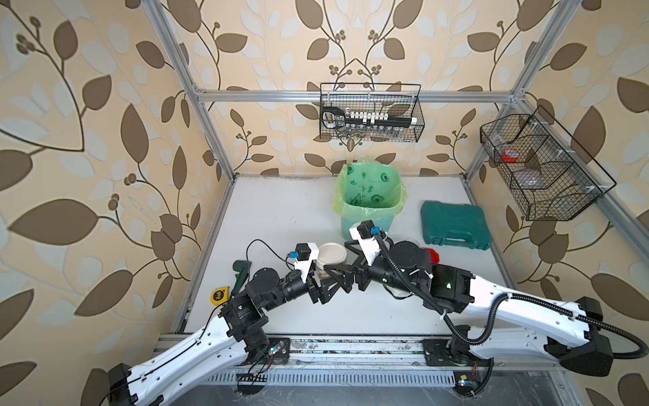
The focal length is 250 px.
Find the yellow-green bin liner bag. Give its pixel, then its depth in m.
(366, 192), 1.003 m
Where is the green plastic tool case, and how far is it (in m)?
(459, 224), 0.983 m
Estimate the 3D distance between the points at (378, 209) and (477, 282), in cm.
35.8
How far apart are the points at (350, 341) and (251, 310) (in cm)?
38.6
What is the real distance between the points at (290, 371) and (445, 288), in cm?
53.5
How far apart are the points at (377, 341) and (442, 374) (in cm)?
19.6
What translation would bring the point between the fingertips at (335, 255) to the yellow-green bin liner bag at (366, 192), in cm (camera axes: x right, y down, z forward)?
12.5, -17.1, 38.7
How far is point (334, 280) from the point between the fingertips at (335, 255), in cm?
6.0
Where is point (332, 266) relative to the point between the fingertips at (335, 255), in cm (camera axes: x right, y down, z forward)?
-0.7, 1.2, -6.1
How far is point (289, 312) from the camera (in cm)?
95.3
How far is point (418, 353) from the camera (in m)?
0.759
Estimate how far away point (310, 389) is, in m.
0.696
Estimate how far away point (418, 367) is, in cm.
72.7
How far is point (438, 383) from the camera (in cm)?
70.7
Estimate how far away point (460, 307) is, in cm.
45.3
